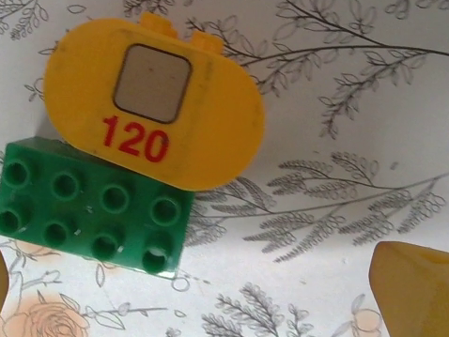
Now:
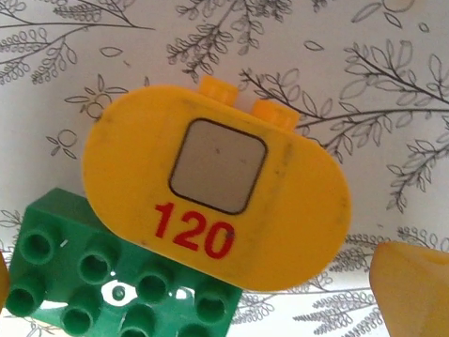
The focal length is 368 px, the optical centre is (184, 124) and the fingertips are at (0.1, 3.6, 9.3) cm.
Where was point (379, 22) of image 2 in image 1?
out of view
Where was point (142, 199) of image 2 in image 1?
[92, 114]
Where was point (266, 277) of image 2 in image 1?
[196, 176]
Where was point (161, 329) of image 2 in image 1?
[127, 239]
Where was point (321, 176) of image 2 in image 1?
[238, 88]
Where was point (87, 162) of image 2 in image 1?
[48, 86]
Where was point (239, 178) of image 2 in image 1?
[170, 92]
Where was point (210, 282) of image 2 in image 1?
[160, 192]
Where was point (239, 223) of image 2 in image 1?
[171, 131]
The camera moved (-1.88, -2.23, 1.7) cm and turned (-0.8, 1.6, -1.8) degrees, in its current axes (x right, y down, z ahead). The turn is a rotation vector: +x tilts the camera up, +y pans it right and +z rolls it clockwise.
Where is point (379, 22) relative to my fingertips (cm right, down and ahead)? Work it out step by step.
Same point in image 1: out of view, so can't triangulate
Depth ≈ 10.7 cm
Right of the camera = (x - centre x) × depth / focal length = (379 - 184) × 10.7 / 368 = 5.7 cm
Down from the camera = (y - centre y) × depth / focal length = (22 - 124) × 10.7 / 368 = -3.0 cm
From the fingertips = (right, down, depth) - fingertips = (5.7, -3.0, 10.7) - (0.1, 3.6, 9.3) = (5.6, -6.6, 1.4) cm
Is that point where the fingertips would close? no
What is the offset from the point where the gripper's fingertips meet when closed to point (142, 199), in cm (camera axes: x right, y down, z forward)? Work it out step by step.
Same point in image 1: (92, 114)
Lens distortion: small
Corrected for the turn = (92, 114) rotated by (0.8, -1.6, 1.8) degrees = (81, 106)
Disparity in y = 106 - 199 = -93 px
Pixels from centre = 106 - 124 = -18 px
Depth = (focal length × move down - pixels from centre × move ahead) / disparity = (368 × (-2.23) - (-18) × 1.7) / (-93) = (-820.64 - (-30.6)) / (-93) = -790.04 / (-93) = 8.5 cm
Right of the camera = (x - centre x) × depth / focal length = (142 - 184) × 8.5 / 368 = -1.0 cm
Down from the camera = (y - centre y) × depth / focal length = (199 - 124) × 8.5 / 368 = 1.7 cm
From the fingertips = (right, down, depth) - fingertips = (-1.0, 1.7, 8.5) - (0.1, 3.6, 9.3) = (-1.1, -1.9, -0.8) cm
Is that point where the fingertips would close? no
